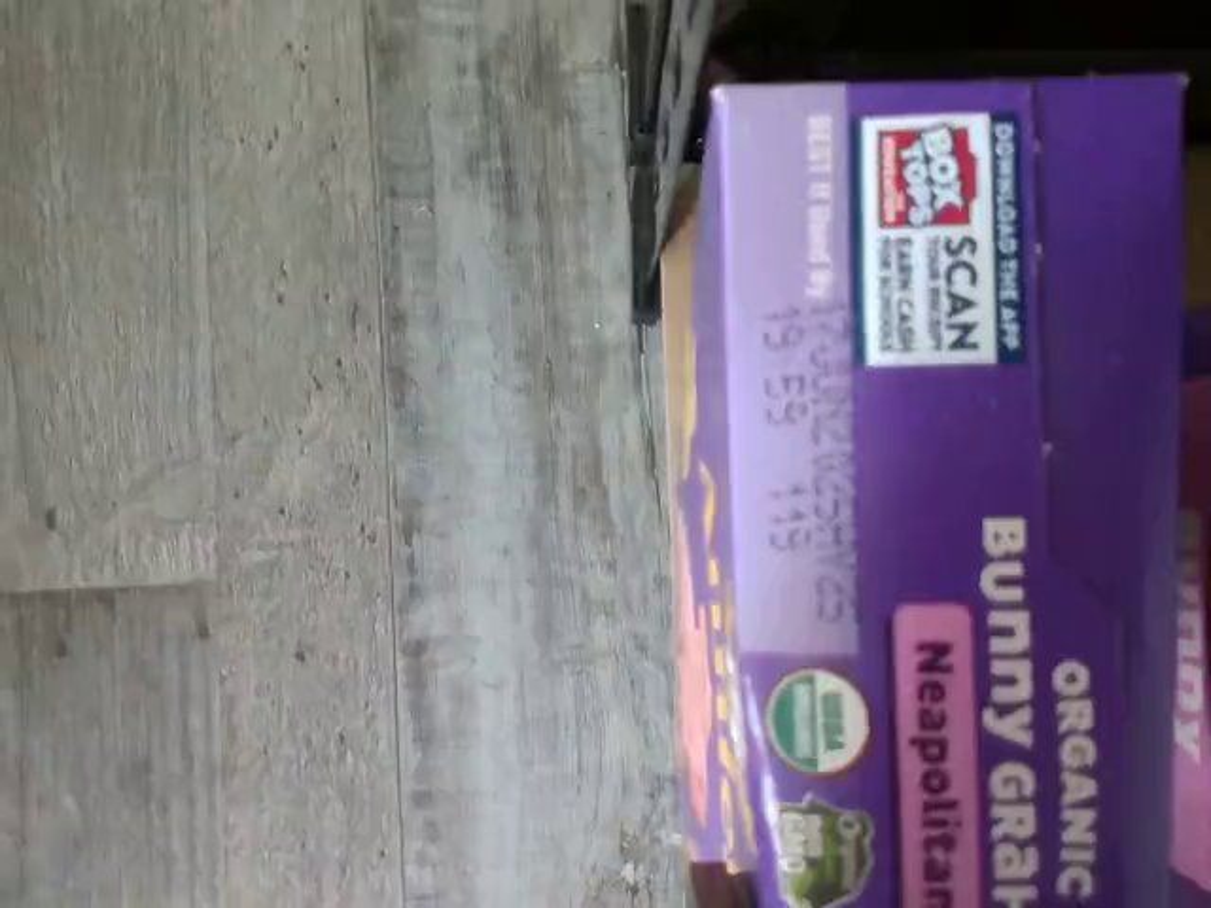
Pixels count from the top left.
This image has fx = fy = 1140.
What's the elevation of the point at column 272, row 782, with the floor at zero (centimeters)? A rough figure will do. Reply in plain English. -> The point at column 272, row 782 is 0 cm above the floor.
